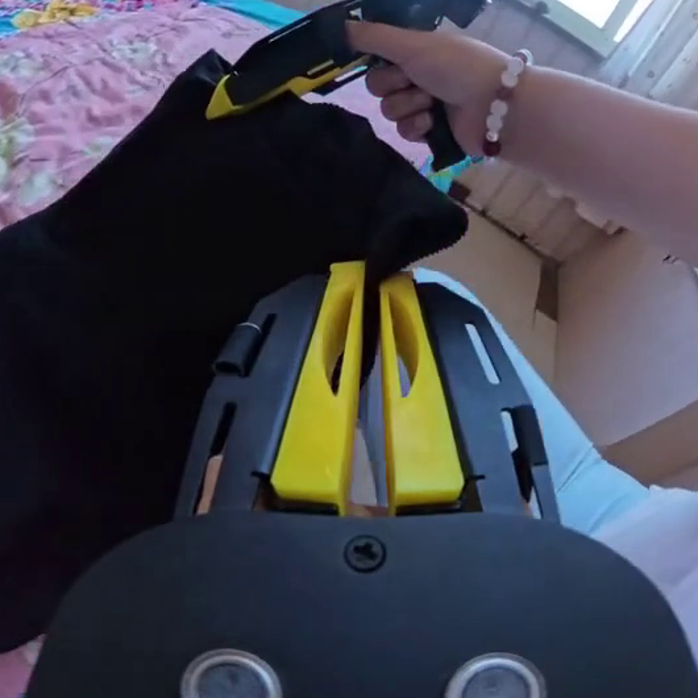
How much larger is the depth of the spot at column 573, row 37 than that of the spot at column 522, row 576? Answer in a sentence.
In this image, the spot at column 573, row 37 is behind the spot at column 522, row 576 by roughly 126.8 centimeters.
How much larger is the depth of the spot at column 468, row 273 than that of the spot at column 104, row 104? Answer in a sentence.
In this image, the spot at column 468, row 273 is behind the spot at column 104, row 104 by roughly 122.2 centimeters.
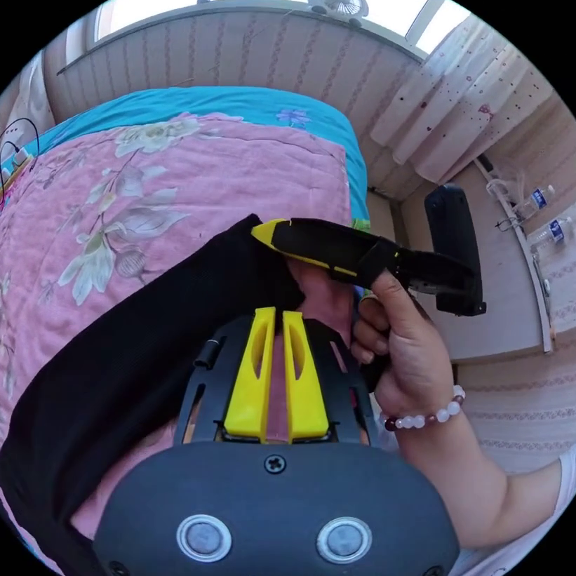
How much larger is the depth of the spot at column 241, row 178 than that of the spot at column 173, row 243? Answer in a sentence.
In this image, the spot at column 241, row 178 is behind the spot at column 173, row 243 by roughly 5.1 centimeters.
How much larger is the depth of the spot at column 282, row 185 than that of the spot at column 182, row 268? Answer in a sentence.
In this image, the spot at column 282, row 185 is behind the spot at column 182, row 268 by roughly 7.9 centimeters.
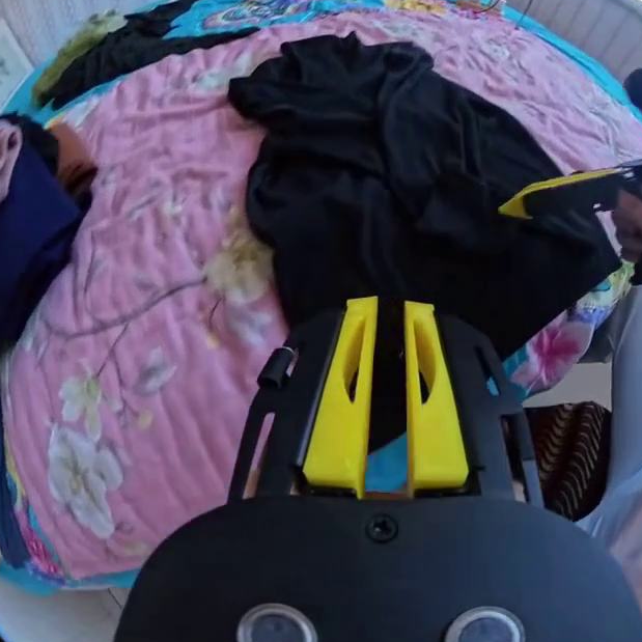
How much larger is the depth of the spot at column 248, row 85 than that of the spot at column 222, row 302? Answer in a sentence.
In this image, the spot at column 248, row 85 is behind the spot at column 222, row 302 by roughly 11.3 centimeters.
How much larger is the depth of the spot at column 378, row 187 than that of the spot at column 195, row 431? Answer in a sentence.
In this image, the spot at column 378, row 187 is behind the spot at column 195, row 431 by roughly 6.6 centimeters.
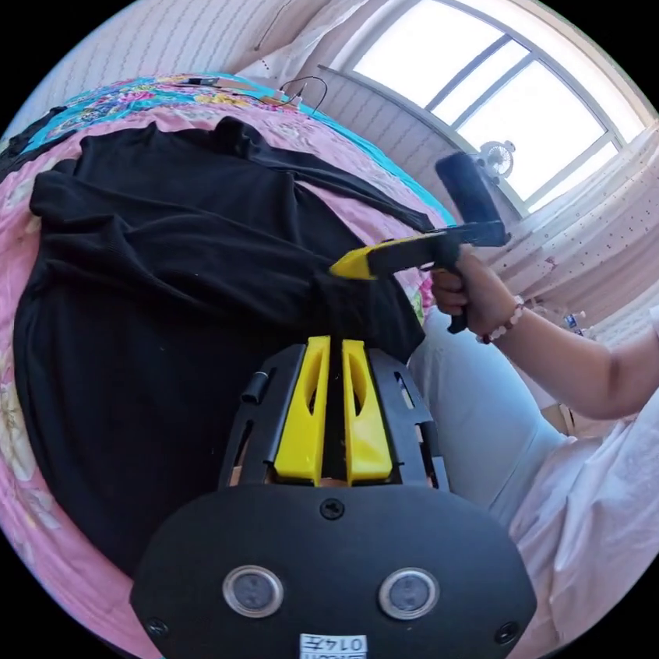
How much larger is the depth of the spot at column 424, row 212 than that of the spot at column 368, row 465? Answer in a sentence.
In this image, the spot at column 424, row 212 is behind the spot at column 368, row 465 by roughly 88.7 centimeters.
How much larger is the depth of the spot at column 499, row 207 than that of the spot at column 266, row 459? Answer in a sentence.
In this image, the spot at column 499, row 207 is behind the spot at column 266, row 459 by roughly 153.5 centimeters.
